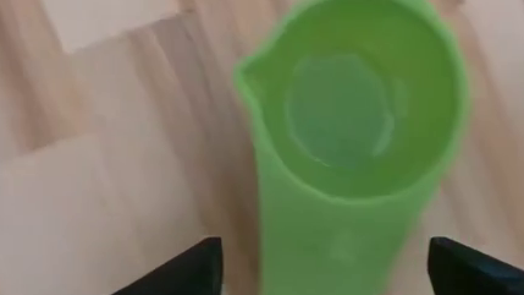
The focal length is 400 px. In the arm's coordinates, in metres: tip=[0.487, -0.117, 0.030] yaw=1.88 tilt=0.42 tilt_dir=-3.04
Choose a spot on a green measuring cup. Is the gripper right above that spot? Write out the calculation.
Green measuring cup: pixel (348, 115)
Where the gripper would land: (332, 248)
Gap right in the picture: about 0.007 m
Gap up in the picture: about 0.041 m
Picture right, in the arm's axes = (cos(yaw), sin(yaw)) = (cos(1.88), sin(1.88)) = (-0.304, 0.953)
Picture up, in the arm's axes = (-sin(yaw), cos(yaw)) = (-0.953, -0.304)
Move = gap right * picture right + gap up * picture up = 0.007 * (-0.304, 0.953) + 0.041 * (-0.953, -0.304) = (-0.041, -0.006) m
Target = tip + move = (0.487, -0.117) + (-0.041, -0.006) = (0.446, -0.123) m
Distance to move = sqrt((-0.041)^2 + (-0.006)^2) = 0.041 m
Lined up (within 0.02 m)? 0.041 >= 0.02, so no
